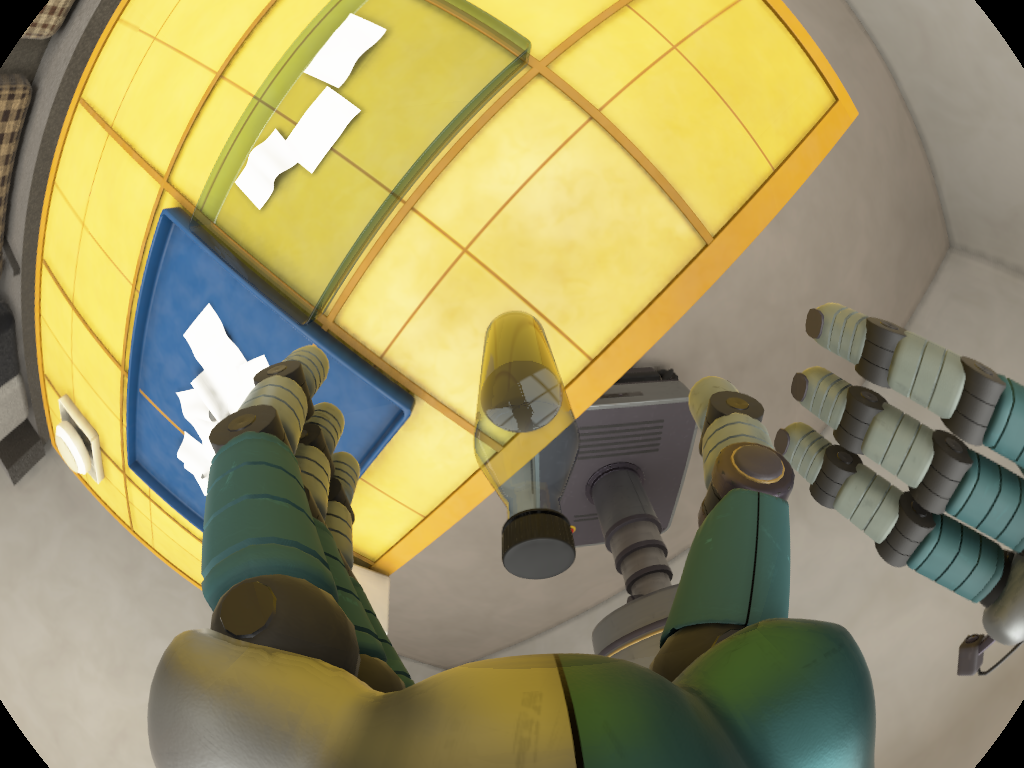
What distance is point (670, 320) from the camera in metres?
0.405

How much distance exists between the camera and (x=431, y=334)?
0.414 metres

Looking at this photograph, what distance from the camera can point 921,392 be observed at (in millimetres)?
81

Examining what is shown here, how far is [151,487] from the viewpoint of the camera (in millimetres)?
497

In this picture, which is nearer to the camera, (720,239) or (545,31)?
(545,31)

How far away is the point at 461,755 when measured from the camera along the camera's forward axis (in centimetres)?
2.1

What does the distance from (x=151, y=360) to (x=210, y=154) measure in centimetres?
36.0

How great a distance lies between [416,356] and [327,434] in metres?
0.255

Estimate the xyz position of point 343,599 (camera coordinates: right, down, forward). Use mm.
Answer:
(-49, 63, 85)

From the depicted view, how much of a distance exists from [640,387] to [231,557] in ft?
3.683

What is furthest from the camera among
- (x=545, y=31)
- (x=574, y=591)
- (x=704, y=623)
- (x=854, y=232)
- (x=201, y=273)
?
(x=574, y=591)

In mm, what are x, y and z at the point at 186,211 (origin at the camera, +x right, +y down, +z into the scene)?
(-447, -237, 313)

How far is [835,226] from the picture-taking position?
0.988 meters

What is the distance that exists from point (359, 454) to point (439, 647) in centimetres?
268.4

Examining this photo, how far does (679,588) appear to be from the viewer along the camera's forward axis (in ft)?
0.296

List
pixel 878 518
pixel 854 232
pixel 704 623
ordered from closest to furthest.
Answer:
1. pixel 704 623
2. pixel 878 518
3. pixel 854 232

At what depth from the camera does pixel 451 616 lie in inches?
79.40

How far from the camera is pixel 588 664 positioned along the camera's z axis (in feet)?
0.125

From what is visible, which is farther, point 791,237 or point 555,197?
point 791,237

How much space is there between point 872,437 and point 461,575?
201.6cm

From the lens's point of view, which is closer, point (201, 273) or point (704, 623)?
point (704, 623)

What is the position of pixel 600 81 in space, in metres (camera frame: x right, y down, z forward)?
(0.095, -0.326, 0.287)

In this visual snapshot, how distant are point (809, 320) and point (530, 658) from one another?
19.7cm
